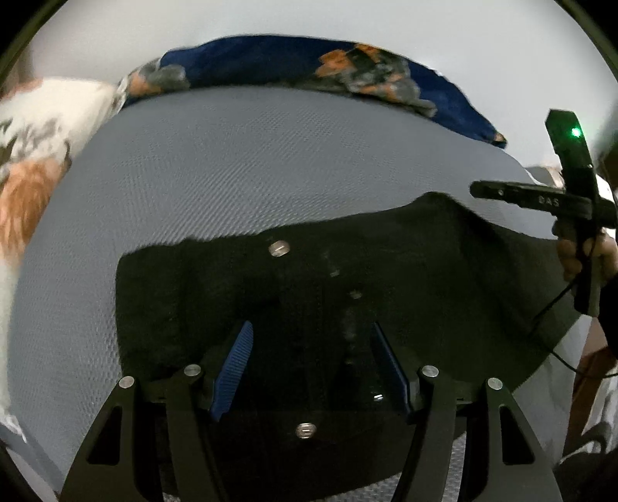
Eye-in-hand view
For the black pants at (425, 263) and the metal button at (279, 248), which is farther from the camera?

the black pants

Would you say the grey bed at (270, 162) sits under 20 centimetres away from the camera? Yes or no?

no

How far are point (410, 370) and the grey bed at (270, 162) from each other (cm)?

24.3 centimetres

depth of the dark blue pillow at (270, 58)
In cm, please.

31.0 centimetres

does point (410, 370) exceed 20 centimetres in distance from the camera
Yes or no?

no

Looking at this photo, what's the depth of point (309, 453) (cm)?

10.2 centimetres

